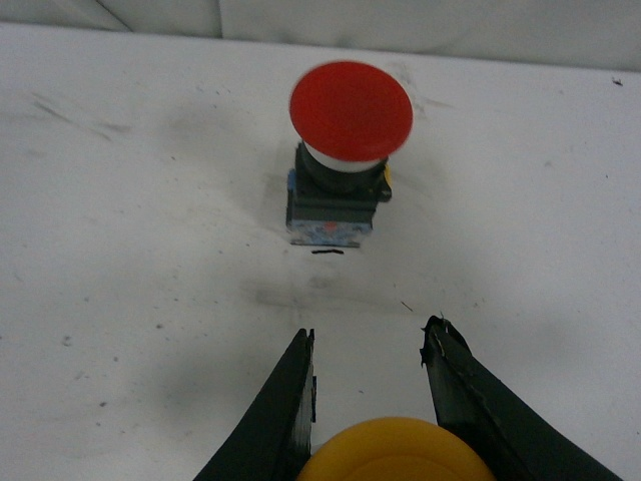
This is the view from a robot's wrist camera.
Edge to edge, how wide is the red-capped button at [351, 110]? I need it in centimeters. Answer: 4
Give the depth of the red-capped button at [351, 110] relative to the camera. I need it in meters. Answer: 0.12
